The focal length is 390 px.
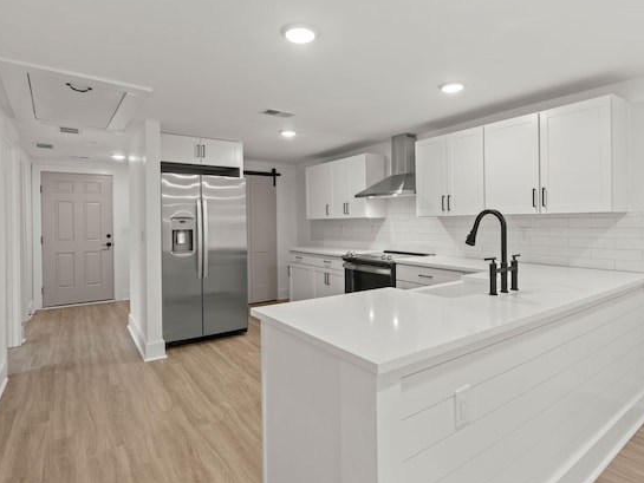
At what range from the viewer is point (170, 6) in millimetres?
1772

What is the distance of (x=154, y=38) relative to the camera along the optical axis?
6.78 feet

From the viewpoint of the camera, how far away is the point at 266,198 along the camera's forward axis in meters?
6.27

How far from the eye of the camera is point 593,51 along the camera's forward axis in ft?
7.66

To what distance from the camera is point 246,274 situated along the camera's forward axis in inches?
183

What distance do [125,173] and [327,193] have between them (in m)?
3.65

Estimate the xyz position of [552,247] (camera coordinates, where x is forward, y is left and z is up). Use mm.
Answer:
(3280, -1914, -49)

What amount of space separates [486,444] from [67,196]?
265 inches

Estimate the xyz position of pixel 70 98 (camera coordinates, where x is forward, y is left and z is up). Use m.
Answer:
(2.87, 1.89, 1.07)

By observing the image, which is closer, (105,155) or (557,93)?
(557,93)

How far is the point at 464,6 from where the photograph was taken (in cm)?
182

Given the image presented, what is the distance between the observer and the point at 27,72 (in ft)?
7.88

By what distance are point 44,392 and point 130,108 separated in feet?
7.79

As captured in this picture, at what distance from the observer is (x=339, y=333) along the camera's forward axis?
1.31 meters

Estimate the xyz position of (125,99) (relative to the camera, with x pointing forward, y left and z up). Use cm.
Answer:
(294, 150, 109)

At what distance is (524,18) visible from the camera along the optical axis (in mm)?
1936

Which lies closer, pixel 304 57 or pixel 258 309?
pixel 258 309

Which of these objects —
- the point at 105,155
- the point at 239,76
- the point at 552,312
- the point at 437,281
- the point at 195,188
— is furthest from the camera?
the point at 105,155

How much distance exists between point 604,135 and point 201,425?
10.9ft

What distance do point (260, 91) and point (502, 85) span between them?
5.89ft

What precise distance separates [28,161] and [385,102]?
518cm

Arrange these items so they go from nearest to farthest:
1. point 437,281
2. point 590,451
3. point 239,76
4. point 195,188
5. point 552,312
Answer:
point 552,312, point 590,451, point 239,76, point 437,281, point 195,188
